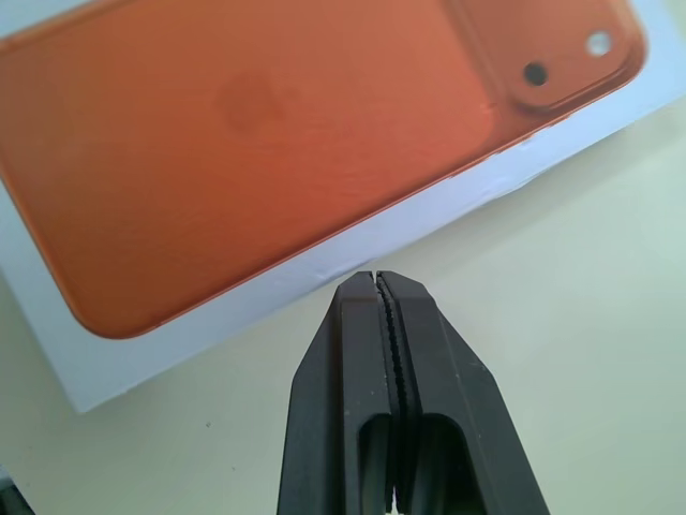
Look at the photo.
(1) Let me know the depth of the point at (x=669, y=76). I need it in millimetres.
Solution: About 114 mm
(2) distance from camera to the point at (x=285, y=277) (millimetres)?
Solution: About 105 mm
(3) For this photo, is the point at (x=391, y=365) or the point at (x=222, y=232) closer to the camera?
Solution: The point at (x=391, y=365)
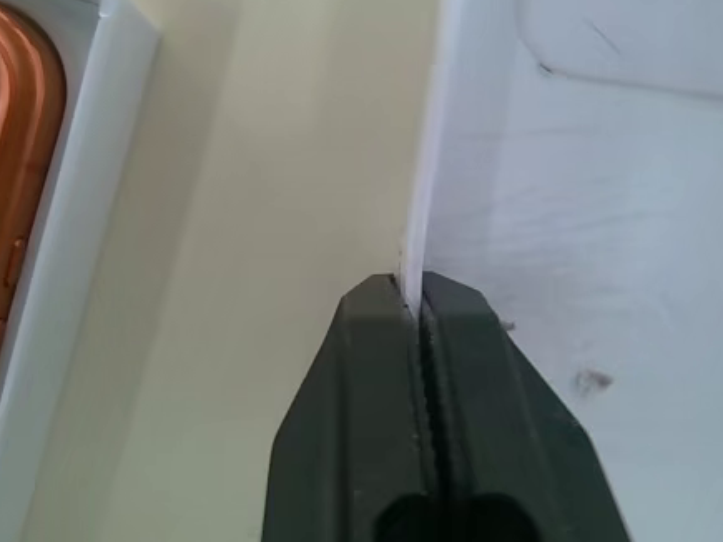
(4) Let me know the depth of the point at (x=200, y=42). I need it in millimetres.
Solution: About 104 mm
(5) distance from camera to the point at (x=117, y=173) (millimetres)?
Solution: About 103 mm
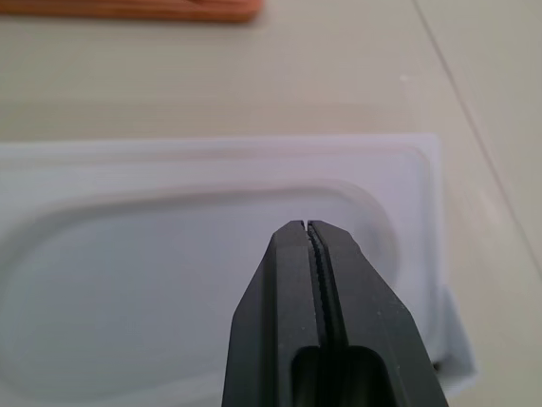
(6) Let me know the depth of the point at (x=158, y=200). I need it in millimetres.
Solution: About 122 mm
(7) distance from camera to the point at (x=321, y=264) (millimetres)?
Solution: About 73 mm
